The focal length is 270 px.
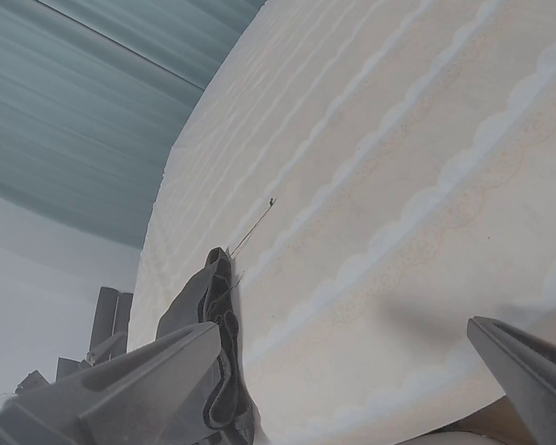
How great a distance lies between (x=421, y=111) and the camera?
155mm

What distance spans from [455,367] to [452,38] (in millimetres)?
214

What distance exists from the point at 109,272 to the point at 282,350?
2.553 m

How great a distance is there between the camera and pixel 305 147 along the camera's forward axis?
26.7cm

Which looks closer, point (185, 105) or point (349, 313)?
point (349, 313)

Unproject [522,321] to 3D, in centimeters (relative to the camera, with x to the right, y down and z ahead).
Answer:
(10.3, 4.7, 8.6)

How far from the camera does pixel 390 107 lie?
0.591 feet

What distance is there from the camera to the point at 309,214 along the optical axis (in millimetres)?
225

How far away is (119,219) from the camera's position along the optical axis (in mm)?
2279

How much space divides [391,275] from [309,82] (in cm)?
26.6

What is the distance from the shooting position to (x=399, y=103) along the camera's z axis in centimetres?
17.4

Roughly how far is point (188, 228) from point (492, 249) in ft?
1.733

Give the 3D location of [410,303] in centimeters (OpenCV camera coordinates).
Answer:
(6.7, 4.4, 12.8)

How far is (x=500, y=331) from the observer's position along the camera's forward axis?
6.4 cm

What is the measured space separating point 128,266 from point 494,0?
2.808m

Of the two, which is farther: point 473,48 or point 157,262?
point 157,262

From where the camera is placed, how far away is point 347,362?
151 millimetres

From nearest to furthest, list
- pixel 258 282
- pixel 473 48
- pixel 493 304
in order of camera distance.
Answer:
pixel 493 304 < pixel 473 48 < pixel 258 282

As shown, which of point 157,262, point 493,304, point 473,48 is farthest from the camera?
point 157,262

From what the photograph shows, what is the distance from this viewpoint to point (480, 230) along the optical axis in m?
0.106

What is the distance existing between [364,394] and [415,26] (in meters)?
0.284

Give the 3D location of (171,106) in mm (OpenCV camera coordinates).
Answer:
(-722, -732, 1658)

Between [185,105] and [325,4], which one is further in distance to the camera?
[185,105]
